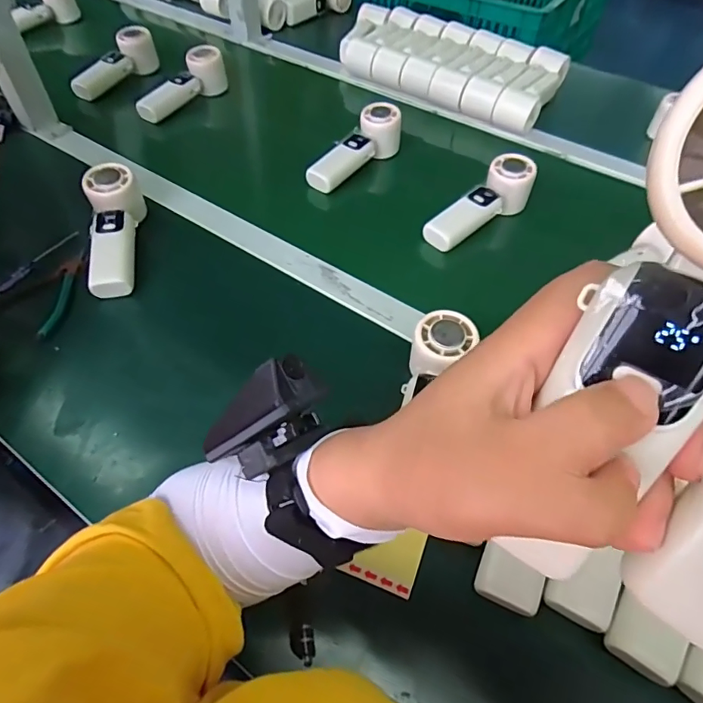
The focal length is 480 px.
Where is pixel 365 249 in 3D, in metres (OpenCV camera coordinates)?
(0.023, -0.167, 0.790)

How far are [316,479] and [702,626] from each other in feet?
0.468

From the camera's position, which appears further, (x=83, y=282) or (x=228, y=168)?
(x=228, y=168)

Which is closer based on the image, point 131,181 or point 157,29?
point 131,181

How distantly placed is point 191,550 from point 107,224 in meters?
0.390

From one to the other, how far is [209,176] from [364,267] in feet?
1.427

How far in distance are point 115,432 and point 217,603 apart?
22.0 cm

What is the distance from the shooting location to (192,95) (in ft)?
2.457

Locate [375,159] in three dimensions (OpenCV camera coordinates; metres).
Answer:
(0.034, -0.272, 0.678)

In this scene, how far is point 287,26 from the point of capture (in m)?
0.964

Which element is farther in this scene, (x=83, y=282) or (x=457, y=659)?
(x=83, y=282)

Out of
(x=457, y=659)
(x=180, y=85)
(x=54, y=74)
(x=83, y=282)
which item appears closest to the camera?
(x=457, y=659)

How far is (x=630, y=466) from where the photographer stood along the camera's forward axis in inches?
5.27

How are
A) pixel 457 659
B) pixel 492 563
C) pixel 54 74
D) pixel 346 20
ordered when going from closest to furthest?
pixel 492 563, pixel 457 659, pixel 54 74, pixel 346 20

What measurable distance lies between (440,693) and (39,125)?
33.19 inches

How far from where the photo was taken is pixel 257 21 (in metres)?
0.895

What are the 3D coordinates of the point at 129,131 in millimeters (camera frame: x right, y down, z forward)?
(-384, -381, 830)

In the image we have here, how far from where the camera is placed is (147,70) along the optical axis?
806 millimetres

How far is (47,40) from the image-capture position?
0.904 meters

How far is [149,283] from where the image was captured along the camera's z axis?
0.519 metres

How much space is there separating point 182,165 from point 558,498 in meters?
0.982

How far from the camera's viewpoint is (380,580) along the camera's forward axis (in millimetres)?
344

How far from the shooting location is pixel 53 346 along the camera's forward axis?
46.1cm
